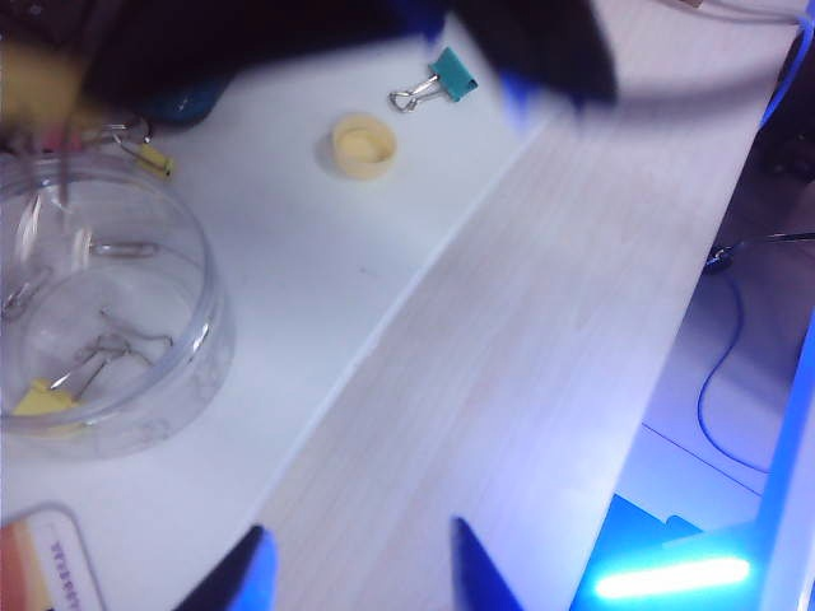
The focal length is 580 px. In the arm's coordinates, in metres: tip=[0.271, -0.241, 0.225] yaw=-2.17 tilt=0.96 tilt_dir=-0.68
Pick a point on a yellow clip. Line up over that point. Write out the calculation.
Yellow clip: at (41, 400)
Going straight down, the gripper lands at: (345, 570)
Error right in the picture ≈ -0.124 m
Error up in the picture ≈ 0.056 m
Picture right, in the arm's axes = (cos(yaw), sin(yaw)) = (cos(-2.17), sin(-2.17)) = (-0.564, -0.826)
Picture up, in the arm's axes = (-sin(yaw), cos(yaw)) = (0.826, -0.564)
Move = error right · picture right + error up · picture up = -0.124 · (-0.564, -0.826) + 0.056 · (0.826, -0.564) = (0.116, 0.071) m
New position = tip + move = (0.271, -0.241) + (0.116, 0.071) = (0.387, -0.170) m
Distance to move = √(0.116² + 0.071²) = 0.136 m
Lined up before the move (within 0.02 m)? 0.136 ≥ 0.02, so no
